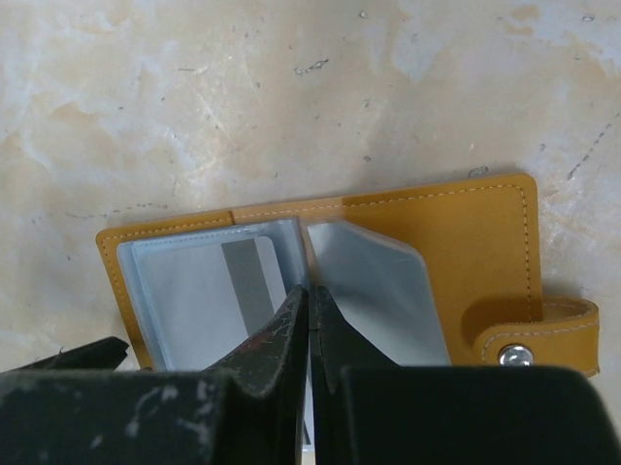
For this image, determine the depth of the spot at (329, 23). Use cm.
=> 13.0 centimetres
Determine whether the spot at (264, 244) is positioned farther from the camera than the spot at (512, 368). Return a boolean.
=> true
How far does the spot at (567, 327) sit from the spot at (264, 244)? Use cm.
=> 9.9 centimetres
